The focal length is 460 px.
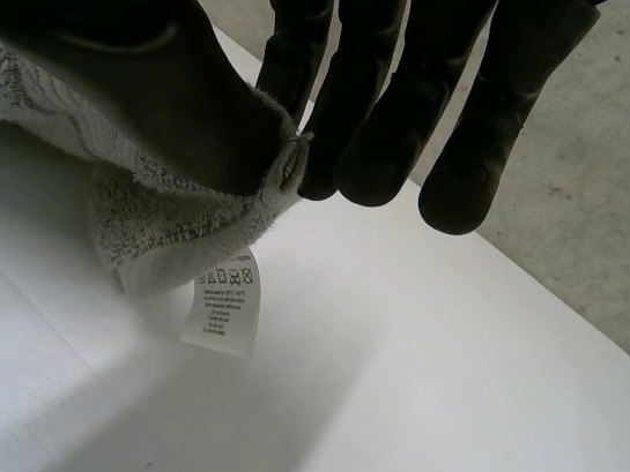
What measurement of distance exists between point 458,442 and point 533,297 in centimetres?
34.1

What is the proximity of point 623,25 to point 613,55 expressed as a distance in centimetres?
3.2

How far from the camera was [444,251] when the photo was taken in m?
0.510

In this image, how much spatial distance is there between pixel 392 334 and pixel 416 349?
0.070ft

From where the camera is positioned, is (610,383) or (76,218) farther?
(610,383)

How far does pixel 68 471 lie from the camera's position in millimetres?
155

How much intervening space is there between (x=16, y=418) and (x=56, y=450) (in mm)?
18

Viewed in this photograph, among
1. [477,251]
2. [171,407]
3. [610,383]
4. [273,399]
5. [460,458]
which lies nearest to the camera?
[171,407]

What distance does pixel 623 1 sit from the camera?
508 mm

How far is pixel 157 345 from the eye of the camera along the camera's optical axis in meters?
0.214

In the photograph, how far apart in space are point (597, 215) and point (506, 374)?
1.046 feet

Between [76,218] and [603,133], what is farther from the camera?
[603,133]

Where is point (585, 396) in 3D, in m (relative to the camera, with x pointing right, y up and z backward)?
(0.251, -0.149, -0.422)

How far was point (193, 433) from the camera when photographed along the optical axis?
0.190 metres

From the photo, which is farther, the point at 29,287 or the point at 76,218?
the point at 76,218

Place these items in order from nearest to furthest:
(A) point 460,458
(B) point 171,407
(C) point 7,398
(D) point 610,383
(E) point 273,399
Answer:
(C) point 7,398 → (B) point 171,407 → (E) point 273,399 → (A) point 460,458 → (D) point 610,383

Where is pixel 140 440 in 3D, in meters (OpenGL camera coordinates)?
(-0.068, -0.080, -0.176)

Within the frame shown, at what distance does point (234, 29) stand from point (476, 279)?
1.750 ft

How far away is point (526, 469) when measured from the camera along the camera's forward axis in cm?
29.1

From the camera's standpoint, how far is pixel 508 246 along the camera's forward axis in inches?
24.87

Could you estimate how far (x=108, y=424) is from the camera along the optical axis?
17.4cm

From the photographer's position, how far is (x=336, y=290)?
1.084ft

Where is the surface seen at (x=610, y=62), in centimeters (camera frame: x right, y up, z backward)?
(34.4, 20.2, -52.7)
